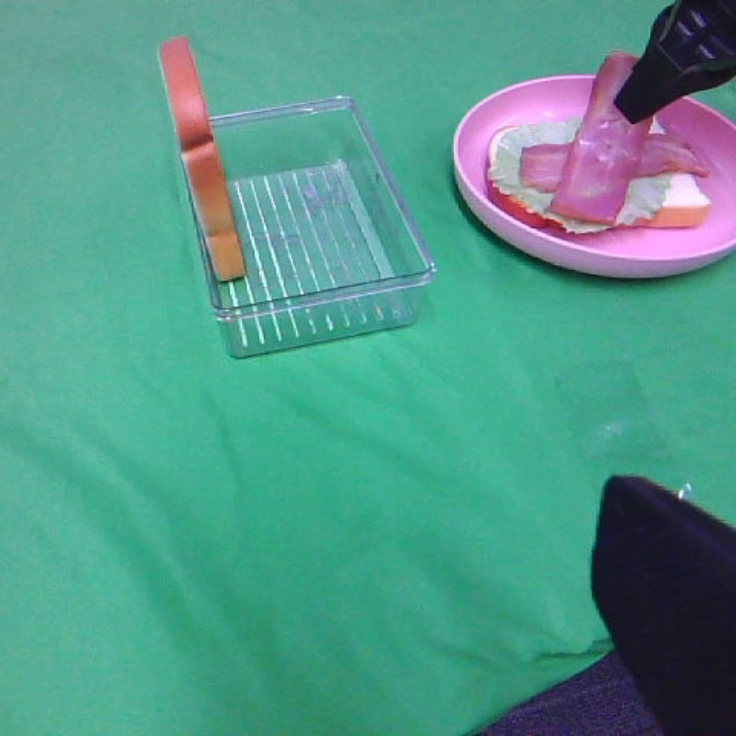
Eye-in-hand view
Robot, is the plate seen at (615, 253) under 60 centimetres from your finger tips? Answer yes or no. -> yes
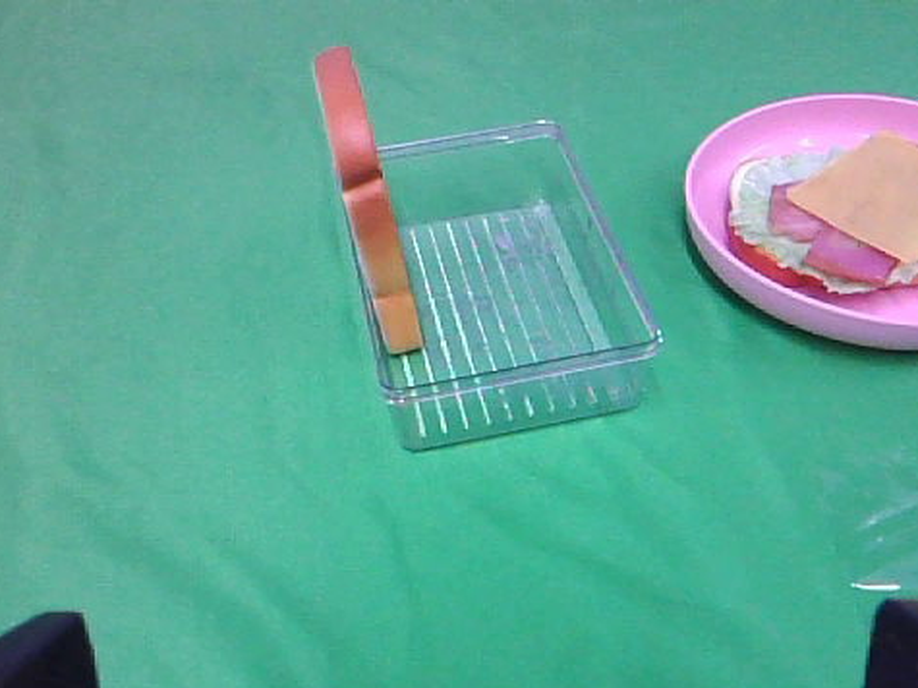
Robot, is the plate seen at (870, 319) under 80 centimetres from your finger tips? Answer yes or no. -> yes
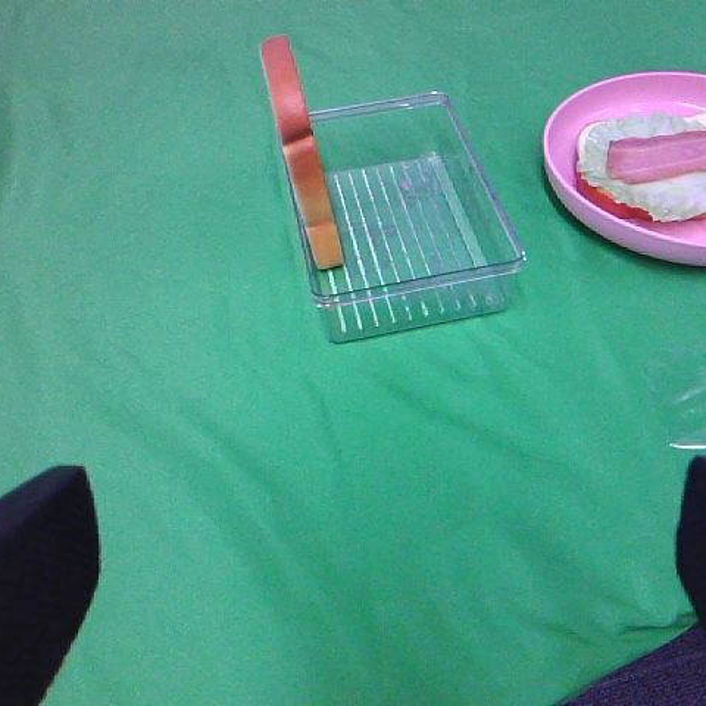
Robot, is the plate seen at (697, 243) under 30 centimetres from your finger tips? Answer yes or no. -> no
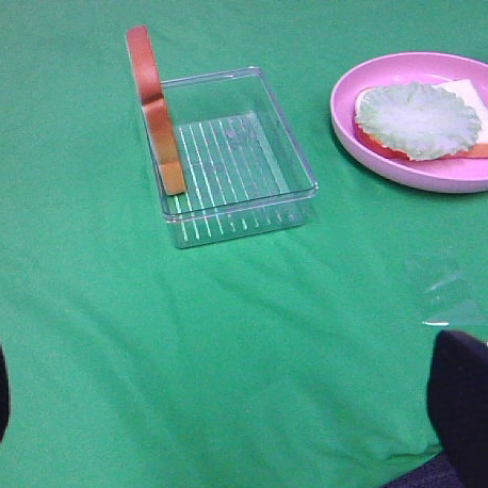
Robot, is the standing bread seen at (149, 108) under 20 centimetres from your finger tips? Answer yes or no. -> no
